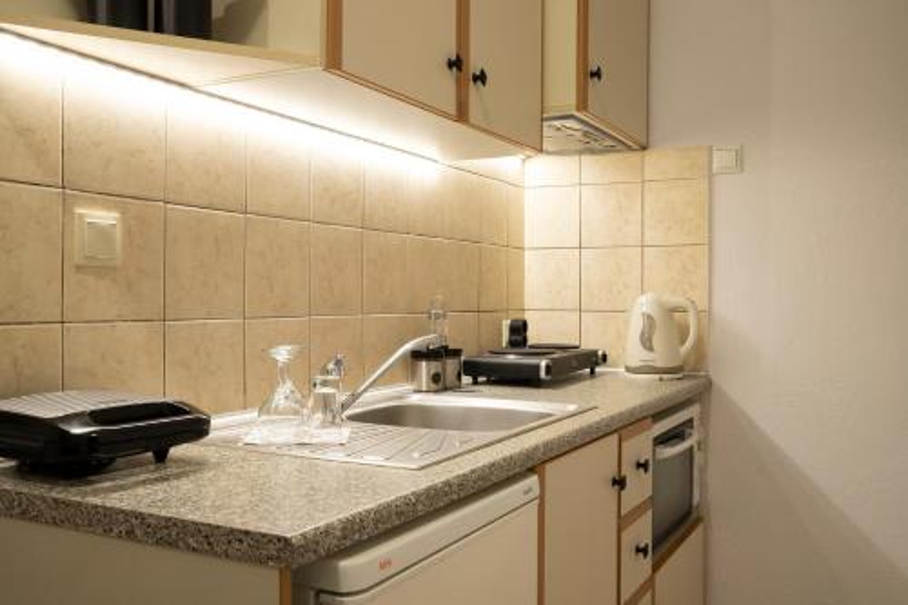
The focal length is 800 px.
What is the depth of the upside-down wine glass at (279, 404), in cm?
140.0
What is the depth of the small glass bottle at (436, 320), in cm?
216.4
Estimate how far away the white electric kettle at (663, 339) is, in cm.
238.3
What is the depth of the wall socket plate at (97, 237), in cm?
129.4
